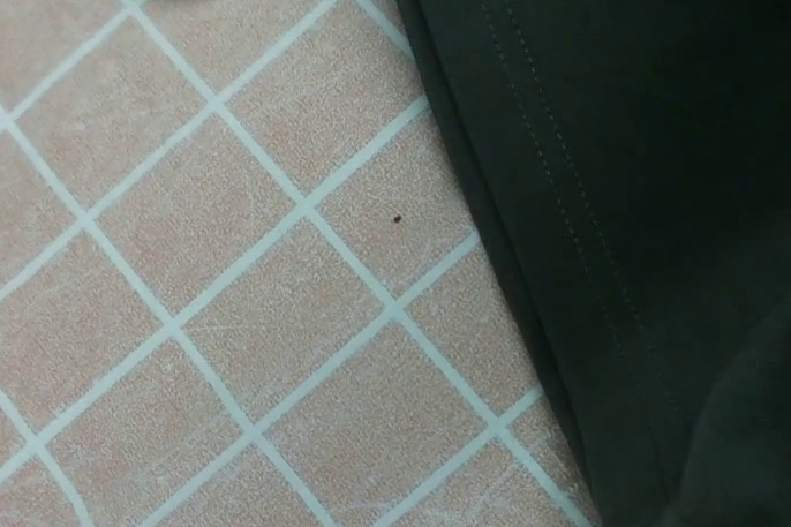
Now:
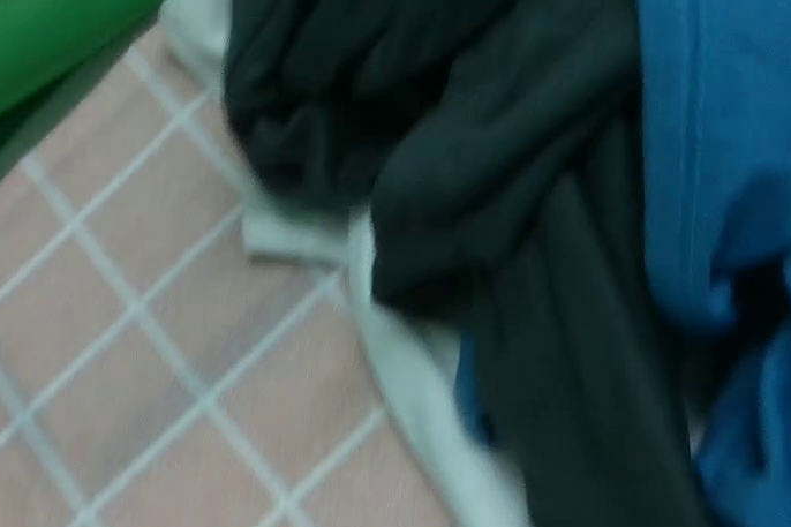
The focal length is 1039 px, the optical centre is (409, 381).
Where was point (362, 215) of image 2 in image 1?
out of view
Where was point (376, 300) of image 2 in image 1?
out of view
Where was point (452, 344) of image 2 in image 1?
out of view
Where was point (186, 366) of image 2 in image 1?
out of view
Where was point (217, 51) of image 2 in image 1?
out of view
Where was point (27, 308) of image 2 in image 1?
out of view
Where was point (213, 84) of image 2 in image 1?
out of view
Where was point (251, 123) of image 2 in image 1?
out of view
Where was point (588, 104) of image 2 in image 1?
out of view
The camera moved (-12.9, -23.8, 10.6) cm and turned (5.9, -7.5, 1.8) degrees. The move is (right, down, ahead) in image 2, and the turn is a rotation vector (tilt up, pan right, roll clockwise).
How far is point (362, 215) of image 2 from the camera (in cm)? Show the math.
In image 1: out of view, so can't triangulate
Depth by eye: about 27.1 cm
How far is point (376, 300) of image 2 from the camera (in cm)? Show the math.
In image 1: out of view, so can't triangulate
Depth by eye: about 27.1 cm
